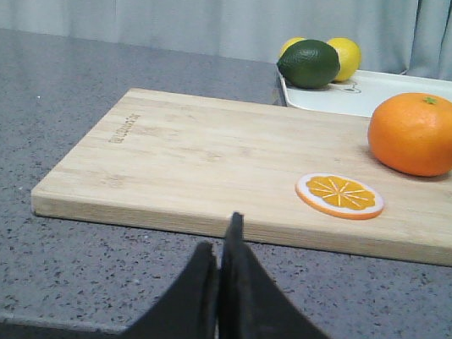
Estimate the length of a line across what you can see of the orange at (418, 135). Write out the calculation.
True span ~ 6.5 cm
Opposite edges: (409, 173), (429, 94)
Span in pixels = sqrt((429 - 409)**2 + (173 - 94)**2) = 81 px
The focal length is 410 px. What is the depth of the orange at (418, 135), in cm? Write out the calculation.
Depth = focal length * true span / span in pixels = 410 * 6.5 / 81 = 32.9 cm
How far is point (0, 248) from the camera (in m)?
0.224
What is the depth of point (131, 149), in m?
0.318
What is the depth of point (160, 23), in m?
0.729
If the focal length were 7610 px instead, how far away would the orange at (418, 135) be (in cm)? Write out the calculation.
Depth = focal length * true span / span in pixels = 7610 * 6.5 / 81 = 610.7 cm
